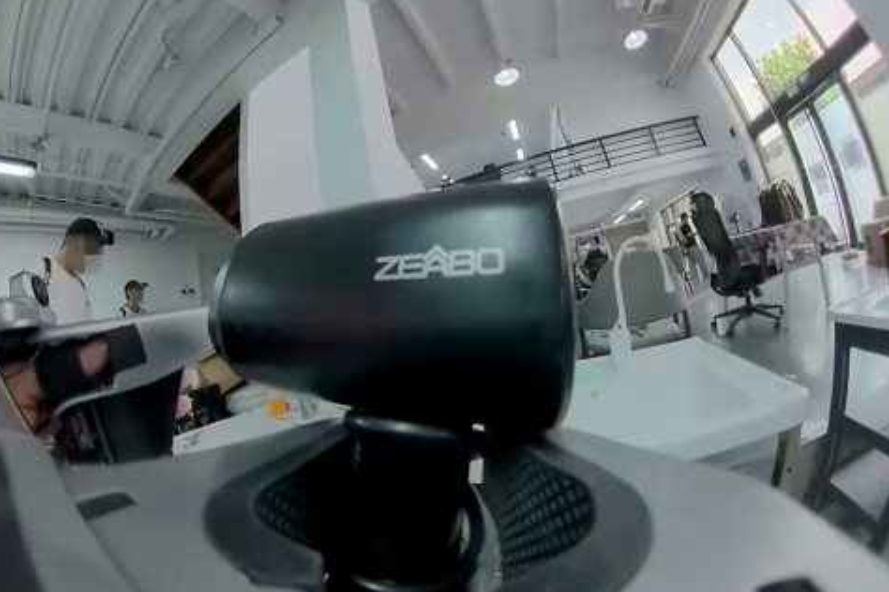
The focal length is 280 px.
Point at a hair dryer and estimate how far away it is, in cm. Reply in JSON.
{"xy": [389, 306], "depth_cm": 8.2}
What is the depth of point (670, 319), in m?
1.022
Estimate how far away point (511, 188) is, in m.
0.085
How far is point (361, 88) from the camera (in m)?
0.858
